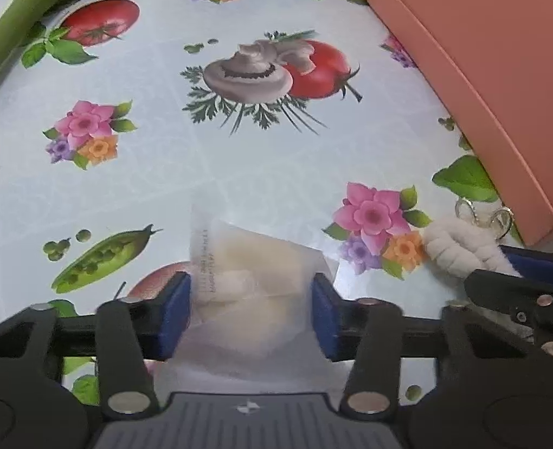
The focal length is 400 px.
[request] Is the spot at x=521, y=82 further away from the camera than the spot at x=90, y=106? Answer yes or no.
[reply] No
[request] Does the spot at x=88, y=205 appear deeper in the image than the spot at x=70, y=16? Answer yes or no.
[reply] No
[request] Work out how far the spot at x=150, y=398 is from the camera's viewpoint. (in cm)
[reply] From the viewpoint of this photo, the spot at x=150, y=398 is 6.3 cm away.
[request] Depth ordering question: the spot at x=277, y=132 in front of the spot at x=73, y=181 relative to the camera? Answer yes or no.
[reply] No
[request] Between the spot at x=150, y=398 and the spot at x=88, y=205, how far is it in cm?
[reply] The 3D distance between the spot at x=88, y=205 and the spot at x=150, y=398 comes to 16.3 cm.
